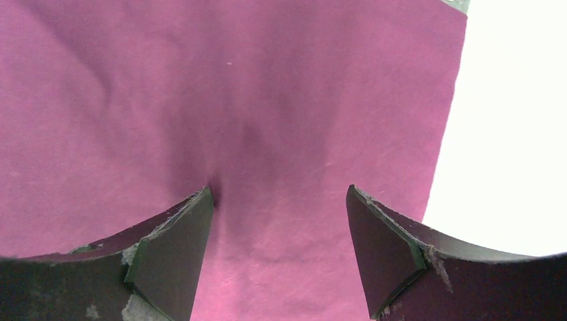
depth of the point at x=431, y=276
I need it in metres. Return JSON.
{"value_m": 0.066}

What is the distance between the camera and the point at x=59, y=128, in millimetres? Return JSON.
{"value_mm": 122}

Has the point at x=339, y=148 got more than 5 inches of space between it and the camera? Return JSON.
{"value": true}

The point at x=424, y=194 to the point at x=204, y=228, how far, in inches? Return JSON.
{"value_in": 7.1}

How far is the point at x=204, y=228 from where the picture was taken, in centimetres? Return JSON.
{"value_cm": 13.4}

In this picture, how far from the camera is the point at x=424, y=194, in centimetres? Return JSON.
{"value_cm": 23.3}

